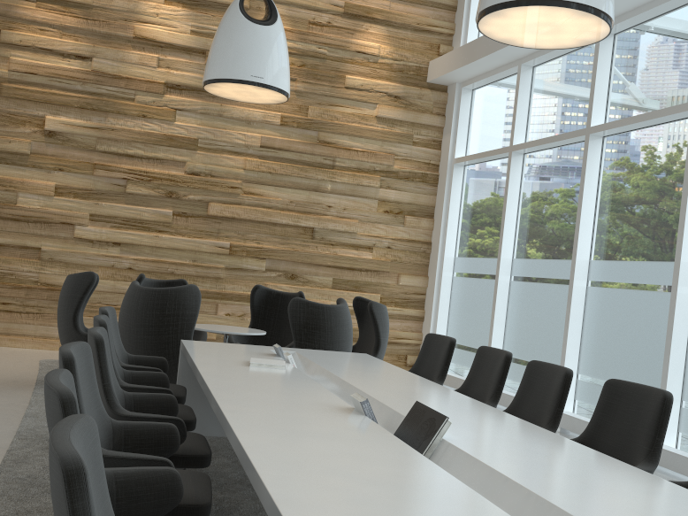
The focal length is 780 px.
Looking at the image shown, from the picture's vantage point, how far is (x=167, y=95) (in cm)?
1069

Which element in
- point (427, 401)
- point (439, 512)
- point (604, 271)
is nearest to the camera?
point (439, 512)

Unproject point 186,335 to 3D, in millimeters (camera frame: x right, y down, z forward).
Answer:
(-1306, 646, 6515)

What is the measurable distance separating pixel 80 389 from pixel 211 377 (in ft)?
4.34

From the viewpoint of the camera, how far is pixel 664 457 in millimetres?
6331

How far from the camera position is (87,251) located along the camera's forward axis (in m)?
10.4

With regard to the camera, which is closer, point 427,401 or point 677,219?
point 427,401

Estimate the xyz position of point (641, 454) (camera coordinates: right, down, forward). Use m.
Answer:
(1.40, 0.92, 3.61)

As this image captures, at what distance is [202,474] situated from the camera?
10.9ft

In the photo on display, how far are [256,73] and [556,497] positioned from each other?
6.03 m

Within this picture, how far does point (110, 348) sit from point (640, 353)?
5.08m

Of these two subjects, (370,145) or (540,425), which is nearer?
(540,425)

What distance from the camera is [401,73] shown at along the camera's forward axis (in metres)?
11.4

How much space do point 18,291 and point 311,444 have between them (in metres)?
8.49

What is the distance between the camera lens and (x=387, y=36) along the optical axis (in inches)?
447

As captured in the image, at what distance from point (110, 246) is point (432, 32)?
18.0 feet

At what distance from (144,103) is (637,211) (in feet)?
21.2

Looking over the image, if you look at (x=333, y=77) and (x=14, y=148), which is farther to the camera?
(x=333, y=77)

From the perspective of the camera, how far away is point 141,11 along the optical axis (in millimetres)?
10597

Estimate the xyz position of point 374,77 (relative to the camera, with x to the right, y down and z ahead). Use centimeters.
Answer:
(44, -257, 1133)

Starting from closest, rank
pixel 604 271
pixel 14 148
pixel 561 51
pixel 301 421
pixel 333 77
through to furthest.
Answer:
1. pixel 301 421
2. pixel 604 271
3. pixel 561 51
4. pixel 14 148
5. pixel 333 77

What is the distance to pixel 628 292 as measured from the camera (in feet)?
25.1

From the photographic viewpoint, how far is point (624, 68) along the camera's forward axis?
8129 mm
